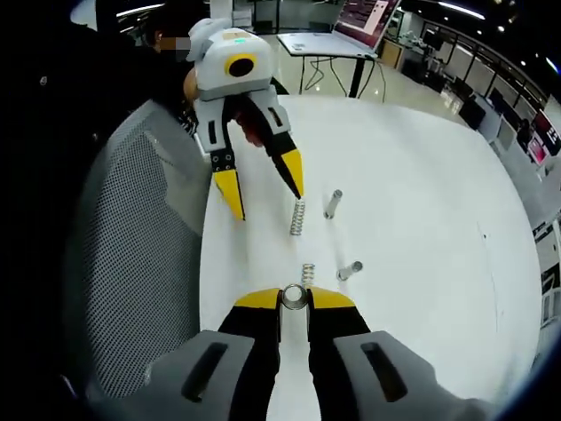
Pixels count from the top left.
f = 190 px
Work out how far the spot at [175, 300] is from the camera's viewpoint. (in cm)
It's 20.7 cm away.
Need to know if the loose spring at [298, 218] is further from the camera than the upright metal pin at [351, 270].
yes
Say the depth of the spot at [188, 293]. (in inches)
It's about 9.3 in away.
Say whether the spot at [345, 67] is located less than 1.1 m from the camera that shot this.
no
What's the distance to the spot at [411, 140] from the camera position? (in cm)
Approximately 37.6 cm.
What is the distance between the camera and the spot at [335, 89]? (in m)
It's roughly 1.842 m from the lens.
